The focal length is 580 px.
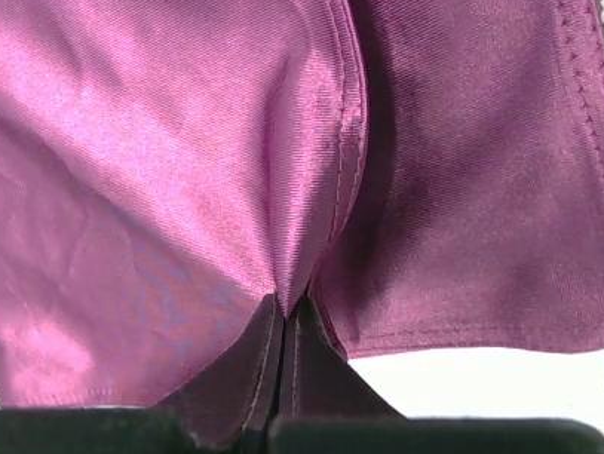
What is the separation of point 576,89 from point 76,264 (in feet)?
0.60

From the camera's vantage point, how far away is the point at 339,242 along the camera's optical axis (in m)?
0.16

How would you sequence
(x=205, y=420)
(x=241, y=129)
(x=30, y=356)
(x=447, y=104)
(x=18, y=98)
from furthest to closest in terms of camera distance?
(x=30, y=356)
(x=18, y=98)
(x=241, y=129)
(x=447, y=104)
(x=205, y=420)

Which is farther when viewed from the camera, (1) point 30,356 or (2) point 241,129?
(1) point 30,356

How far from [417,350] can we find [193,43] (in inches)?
4.08

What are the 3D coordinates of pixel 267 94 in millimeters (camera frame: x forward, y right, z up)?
(143, -8, 32)

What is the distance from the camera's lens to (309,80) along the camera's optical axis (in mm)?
133

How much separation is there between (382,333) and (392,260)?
0.03 metres

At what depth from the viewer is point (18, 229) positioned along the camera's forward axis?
228mm

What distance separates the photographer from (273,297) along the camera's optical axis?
0.472 ft

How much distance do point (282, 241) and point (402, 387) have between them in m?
0.07

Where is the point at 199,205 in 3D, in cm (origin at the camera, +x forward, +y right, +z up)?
(17.0, -3.0, 0.6)

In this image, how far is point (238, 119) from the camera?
0.15m

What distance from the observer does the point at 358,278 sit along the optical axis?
162 millimetres

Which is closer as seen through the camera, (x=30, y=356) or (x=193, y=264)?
(x=193, y=264)

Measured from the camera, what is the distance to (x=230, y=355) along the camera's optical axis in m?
0.10

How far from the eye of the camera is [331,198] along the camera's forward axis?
0.14 metres

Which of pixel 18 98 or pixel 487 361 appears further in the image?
pixel 18 98

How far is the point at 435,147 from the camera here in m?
0.13

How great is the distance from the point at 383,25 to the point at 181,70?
0.06 meters

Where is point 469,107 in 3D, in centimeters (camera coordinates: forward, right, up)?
(12.5, 3.6, 2.6)

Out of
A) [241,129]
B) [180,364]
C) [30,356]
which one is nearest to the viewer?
[241,129]

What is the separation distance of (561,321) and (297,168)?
7.4cm
